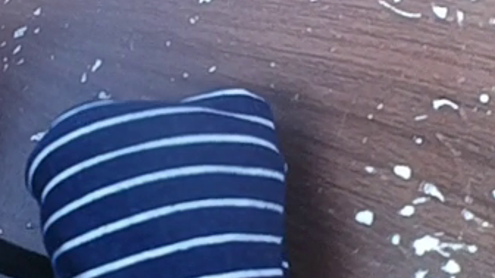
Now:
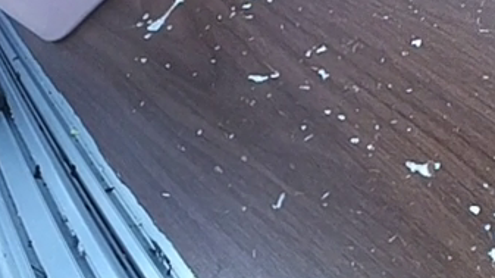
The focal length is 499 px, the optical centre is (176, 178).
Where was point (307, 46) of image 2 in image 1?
[81, 68]
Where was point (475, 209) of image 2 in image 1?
[365, 216]
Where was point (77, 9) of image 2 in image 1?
out of view
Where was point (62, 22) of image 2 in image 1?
out of view
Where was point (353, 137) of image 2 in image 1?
hidden
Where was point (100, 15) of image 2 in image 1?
out of view
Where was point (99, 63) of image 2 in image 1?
out of view
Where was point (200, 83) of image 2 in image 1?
out of view
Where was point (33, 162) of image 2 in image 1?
out of view
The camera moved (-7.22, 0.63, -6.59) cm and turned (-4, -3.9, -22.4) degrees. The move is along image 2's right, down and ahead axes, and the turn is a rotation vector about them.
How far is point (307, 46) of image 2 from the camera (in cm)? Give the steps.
Same point in image 1: (81, 68)
Lens distortion: too large to triangulate
Depth: about 25.1 cm
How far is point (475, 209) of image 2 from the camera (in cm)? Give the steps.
Same point in image 1: (365, 216)
Lens distortion: too large to triangulate
Depth: about 17.1 cm
